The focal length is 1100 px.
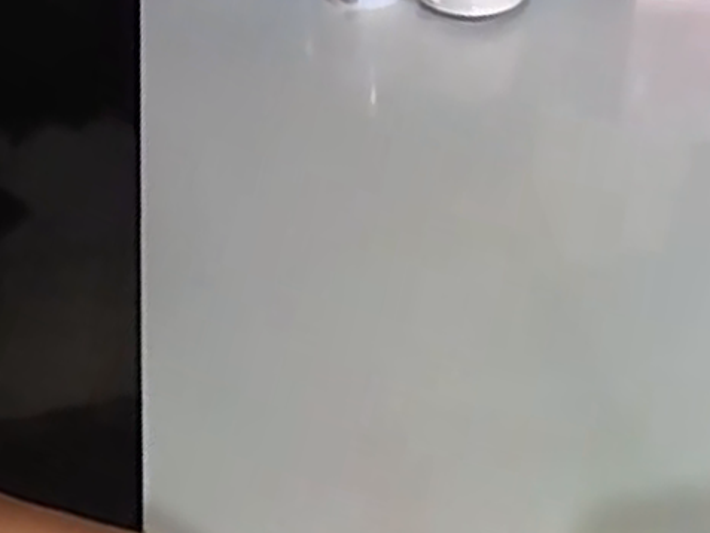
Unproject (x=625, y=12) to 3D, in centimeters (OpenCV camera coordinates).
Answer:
(22.9, -21.5, 92.0)

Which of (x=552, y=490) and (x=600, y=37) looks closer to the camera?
(x=552, y=490)

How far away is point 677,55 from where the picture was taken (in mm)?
942

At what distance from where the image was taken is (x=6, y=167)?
2246mm

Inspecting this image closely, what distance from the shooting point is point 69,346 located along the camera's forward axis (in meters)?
2.128

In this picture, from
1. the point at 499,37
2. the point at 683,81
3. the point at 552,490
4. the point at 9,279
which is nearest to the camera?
the point at 552,490

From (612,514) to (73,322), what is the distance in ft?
5.638

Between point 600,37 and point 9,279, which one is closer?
point 600,37

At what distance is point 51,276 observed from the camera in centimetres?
215.5

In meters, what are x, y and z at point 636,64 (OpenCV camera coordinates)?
(0.250, -0.180, 0.969)

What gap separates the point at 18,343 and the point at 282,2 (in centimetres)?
134.1

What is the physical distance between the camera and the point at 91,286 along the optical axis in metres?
2.159

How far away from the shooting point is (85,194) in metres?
2.275

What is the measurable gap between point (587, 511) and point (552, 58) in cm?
55.9

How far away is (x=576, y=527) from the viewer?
55.3 cm

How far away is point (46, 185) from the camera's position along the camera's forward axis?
2266 mm

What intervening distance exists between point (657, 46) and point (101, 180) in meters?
1.598

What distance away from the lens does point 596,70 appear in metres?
1.000

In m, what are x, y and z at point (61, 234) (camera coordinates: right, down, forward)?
(-0.573, -0.064, 2.189)

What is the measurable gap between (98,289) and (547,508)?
1705 mm

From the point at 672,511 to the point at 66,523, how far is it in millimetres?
294

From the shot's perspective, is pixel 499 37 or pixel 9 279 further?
pixel 9 279

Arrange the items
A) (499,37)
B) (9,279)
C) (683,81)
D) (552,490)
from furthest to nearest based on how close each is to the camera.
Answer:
(9,279) > (683,81) > (499,37) > (552,490)
